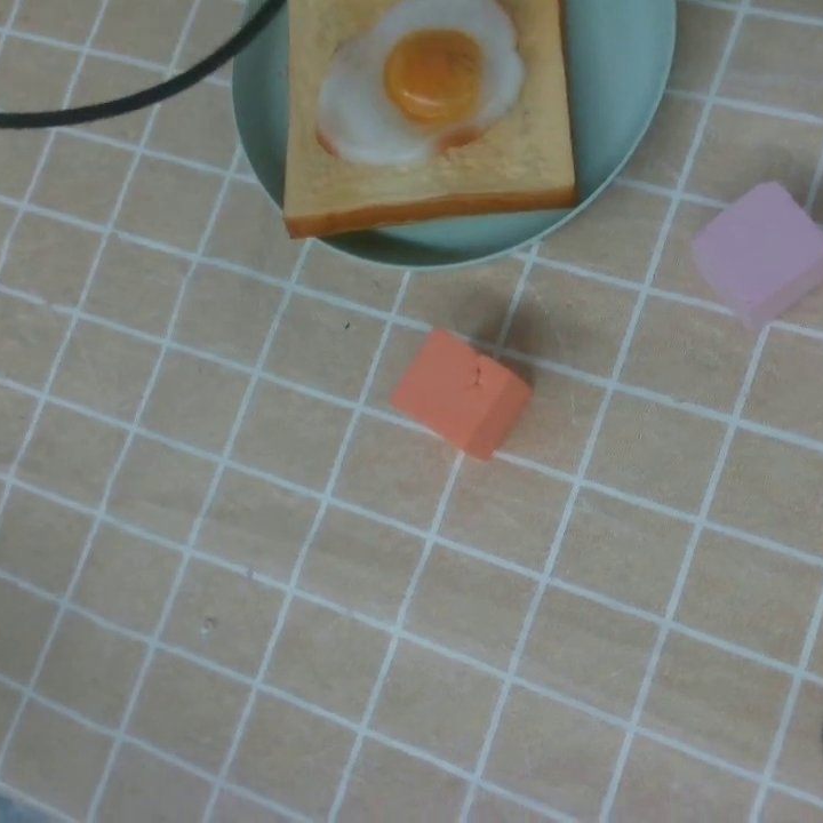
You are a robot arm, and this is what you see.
**Question:** In terms of the image's left and right, which way does the plate seen at (630, 89) go to reach the pink cube seen at (761, 249)?
**Answer:** right

**Question:** Is the pink cube seen at (761, 249) more than 2.5cm in width?
**Answer:** yep

**Question:** Hey, in this wrist-cam shot, is the pink cube seen at (761, 249) down or up from the plate seen at (630, 89)?
**Answer:** down

